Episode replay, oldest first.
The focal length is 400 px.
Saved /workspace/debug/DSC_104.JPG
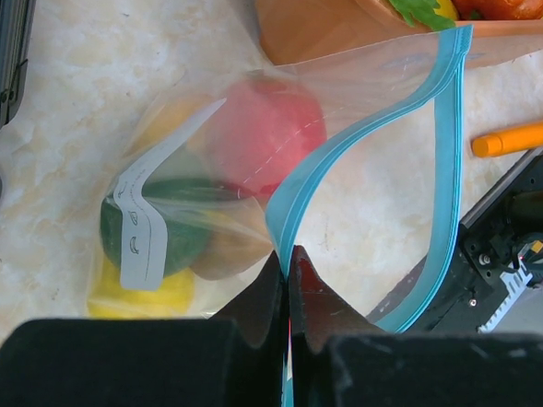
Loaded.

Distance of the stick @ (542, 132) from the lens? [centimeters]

Approximately 49.0 cm.

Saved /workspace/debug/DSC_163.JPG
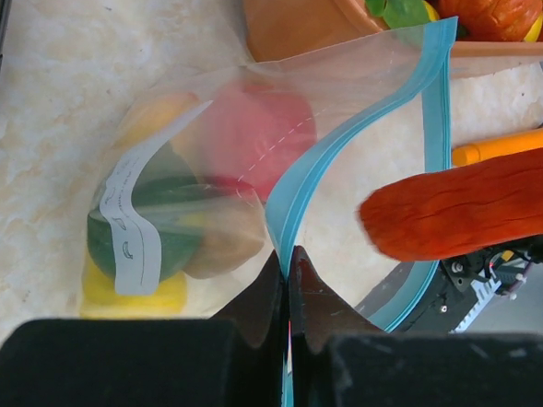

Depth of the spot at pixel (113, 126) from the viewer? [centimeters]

Approximately 32.9 cm.

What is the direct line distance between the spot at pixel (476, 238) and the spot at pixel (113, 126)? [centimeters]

Approximately 29.1 cm.

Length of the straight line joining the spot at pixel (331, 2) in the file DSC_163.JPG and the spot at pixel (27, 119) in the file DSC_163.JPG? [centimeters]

Approximately 23.6 cm.

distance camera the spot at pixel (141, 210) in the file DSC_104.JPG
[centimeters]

Approximately 20.0 cm.

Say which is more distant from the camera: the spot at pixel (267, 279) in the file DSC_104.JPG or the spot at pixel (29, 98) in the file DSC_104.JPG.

The spot at pixel (29, 98) in the file DSC_104.JPG.

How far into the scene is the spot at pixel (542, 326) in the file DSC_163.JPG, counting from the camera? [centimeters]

Approximately 56.4 cm.

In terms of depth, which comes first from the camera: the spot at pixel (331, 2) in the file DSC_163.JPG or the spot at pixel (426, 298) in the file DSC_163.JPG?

The spot at pixel (331, 2) in the file DSC_163.JPG.

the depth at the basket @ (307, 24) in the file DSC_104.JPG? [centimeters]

Approximately 30.4 cm.

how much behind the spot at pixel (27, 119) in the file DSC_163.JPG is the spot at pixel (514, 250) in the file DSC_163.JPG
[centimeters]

Approximately 16.4 cm.

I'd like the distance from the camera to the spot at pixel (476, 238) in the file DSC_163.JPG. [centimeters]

Approximately 12.6 cm.

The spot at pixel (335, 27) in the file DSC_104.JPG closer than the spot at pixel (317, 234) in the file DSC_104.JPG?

Yes.

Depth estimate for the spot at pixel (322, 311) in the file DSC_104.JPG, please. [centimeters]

Approximately 8.6 cm.

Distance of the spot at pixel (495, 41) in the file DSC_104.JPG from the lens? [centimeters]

Approximately 30.6 cm.

